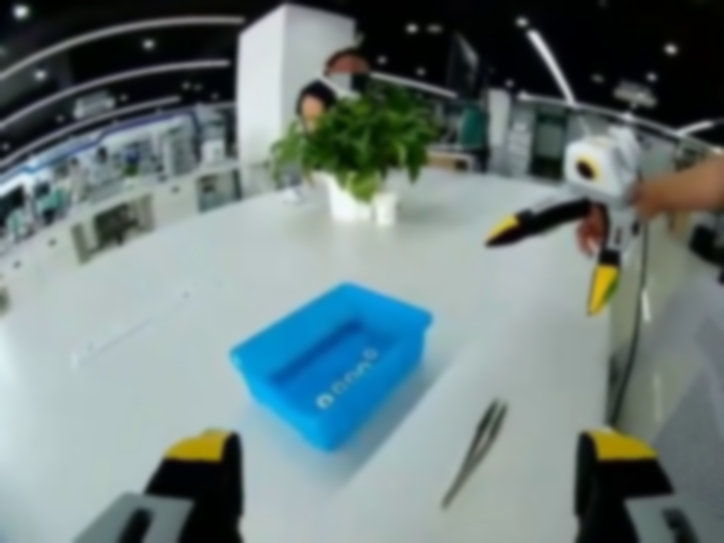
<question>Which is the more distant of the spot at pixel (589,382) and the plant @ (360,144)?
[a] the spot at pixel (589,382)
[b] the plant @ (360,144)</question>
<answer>b</answer>
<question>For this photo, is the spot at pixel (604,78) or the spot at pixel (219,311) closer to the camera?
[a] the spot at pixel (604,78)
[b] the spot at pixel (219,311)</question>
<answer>b</answer>
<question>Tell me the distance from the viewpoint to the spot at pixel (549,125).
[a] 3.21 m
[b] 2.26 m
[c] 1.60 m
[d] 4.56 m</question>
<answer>d</answer>
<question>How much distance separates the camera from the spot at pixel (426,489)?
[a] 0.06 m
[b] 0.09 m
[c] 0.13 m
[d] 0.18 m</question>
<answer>d</answer>
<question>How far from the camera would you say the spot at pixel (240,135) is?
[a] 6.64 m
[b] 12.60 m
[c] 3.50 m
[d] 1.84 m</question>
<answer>c</answer>
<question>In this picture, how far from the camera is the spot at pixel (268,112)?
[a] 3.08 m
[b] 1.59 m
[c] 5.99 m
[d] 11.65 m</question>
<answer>a</answer>
